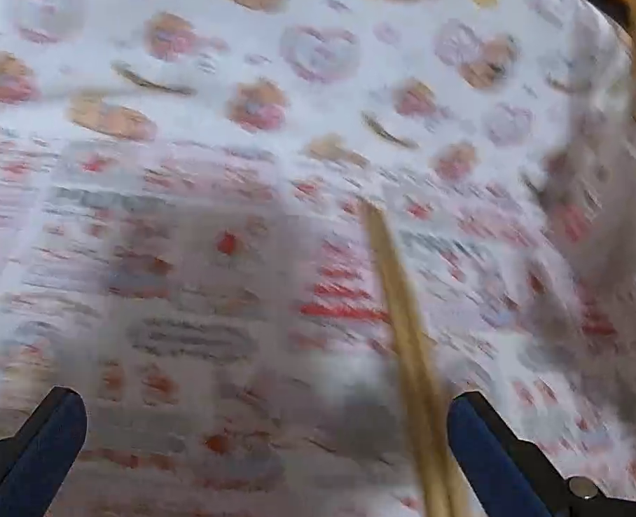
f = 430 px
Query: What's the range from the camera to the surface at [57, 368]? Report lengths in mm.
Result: Depth: 128 millimetres.
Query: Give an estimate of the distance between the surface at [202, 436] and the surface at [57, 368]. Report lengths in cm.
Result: I'd say 5.7 centimetres.
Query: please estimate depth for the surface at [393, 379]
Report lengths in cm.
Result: 16.7 centimetres or so.
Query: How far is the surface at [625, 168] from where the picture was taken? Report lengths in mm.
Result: Its depth is about 209 millimetres.
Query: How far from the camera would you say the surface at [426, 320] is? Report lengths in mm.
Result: Close to 192 millimetres.
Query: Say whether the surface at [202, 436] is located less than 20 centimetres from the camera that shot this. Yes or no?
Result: yes
